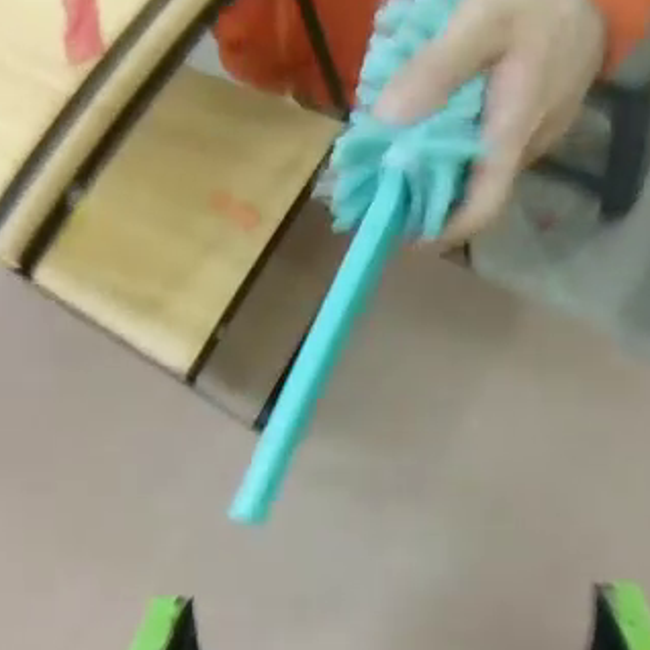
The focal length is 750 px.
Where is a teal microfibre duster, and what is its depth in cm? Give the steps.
Location: (401, 176)
Edge pixels: (335, 175), (447, 213)
Size in the image = sqrt((447 - 335)**2 + (213 - 175)**2) = 118 px
True size ~ 4.7 cm
Distance from the camera = focal length * true size / size in the image = 750 * 4.7 / 118 = 29.9 cm
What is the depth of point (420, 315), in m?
0.60
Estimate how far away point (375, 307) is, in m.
0.61
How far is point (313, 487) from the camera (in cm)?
58.9
